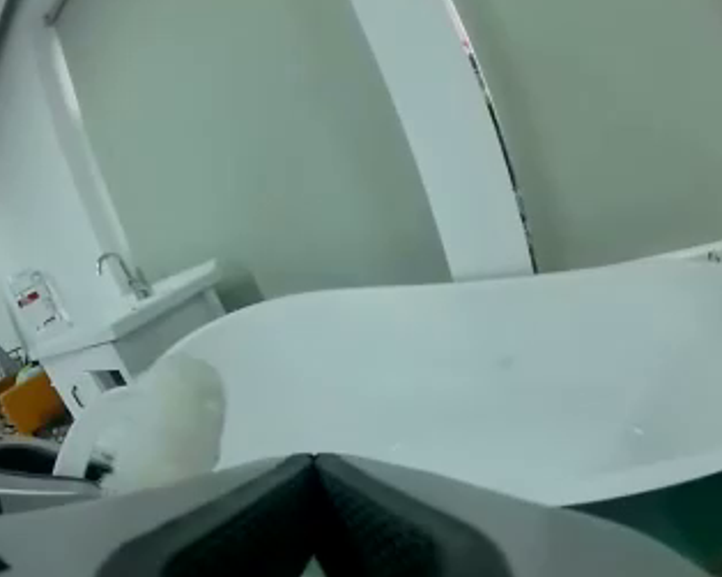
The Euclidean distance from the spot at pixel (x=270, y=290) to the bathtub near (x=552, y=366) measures thirty-nine inches.
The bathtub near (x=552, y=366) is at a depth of thirty-one inches.
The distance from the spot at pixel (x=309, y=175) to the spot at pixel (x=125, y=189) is forty inches.
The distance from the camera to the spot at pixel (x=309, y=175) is forty-two inches.
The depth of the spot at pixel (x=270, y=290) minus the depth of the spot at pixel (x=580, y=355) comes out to twenty-one inches.
